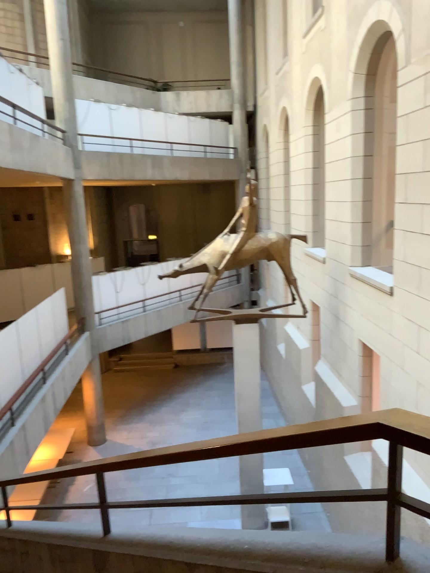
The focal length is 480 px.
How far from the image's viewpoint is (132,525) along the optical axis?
275 centimetres

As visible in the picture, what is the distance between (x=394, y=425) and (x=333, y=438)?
21 cm

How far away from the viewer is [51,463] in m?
3.21

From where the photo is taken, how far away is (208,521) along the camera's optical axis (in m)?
2.13

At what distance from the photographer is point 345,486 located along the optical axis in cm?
160

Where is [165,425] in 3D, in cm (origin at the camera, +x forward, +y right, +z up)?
(237, -24, -72)

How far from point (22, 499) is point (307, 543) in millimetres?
2672

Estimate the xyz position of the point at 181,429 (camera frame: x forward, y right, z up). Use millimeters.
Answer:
(2262, -154, -707)

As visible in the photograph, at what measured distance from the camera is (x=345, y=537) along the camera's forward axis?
5.29 feet

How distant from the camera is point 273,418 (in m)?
2.01

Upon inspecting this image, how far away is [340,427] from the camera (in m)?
1.42

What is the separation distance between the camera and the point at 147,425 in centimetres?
245

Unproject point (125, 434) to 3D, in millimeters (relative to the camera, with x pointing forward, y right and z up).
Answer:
(2467, -457, -794)

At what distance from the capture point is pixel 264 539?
176cm
